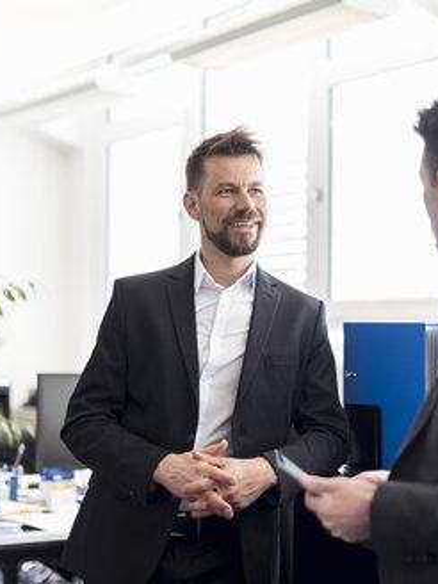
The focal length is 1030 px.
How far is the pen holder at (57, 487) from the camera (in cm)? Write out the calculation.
Opposite edges: (56, 468), (56, 510)
Physical size ≈ 14.0 cm
Size in the image = 510 - 468 = 42 px
Depth = focal length × physical size / size in the image = 1030 × 14.0 / 42 = 343.3 cm
